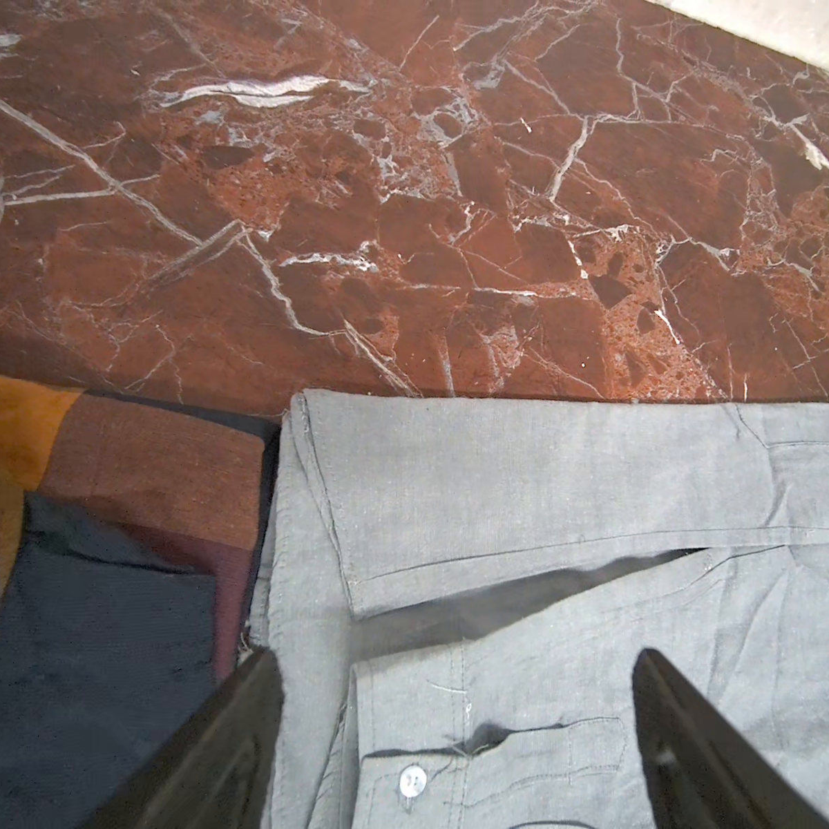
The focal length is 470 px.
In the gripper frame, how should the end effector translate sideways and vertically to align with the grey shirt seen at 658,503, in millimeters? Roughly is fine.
right: 127 millimeters, down: 89 millimeters
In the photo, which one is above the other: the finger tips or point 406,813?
the finger tips
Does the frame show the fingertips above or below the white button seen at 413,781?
above
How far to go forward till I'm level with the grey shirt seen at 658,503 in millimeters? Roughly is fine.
approx. 172 millimeters
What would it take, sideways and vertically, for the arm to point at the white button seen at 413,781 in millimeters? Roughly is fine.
left: 18 millimeters, down: 142 millimeters
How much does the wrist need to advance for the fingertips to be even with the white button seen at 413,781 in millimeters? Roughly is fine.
approx. 55 millimeters
